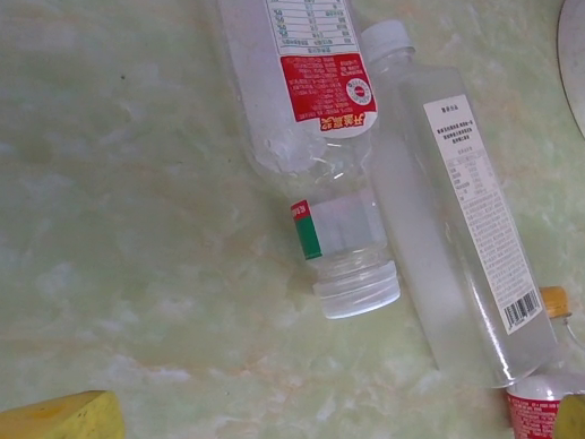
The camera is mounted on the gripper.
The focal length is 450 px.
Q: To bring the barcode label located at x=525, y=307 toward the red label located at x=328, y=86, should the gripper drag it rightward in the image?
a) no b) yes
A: a)
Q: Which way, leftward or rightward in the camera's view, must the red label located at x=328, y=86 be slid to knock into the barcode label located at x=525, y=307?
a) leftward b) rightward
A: b)
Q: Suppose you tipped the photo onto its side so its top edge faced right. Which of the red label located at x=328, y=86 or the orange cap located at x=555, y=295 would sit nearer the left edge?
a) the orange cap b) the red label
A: a)
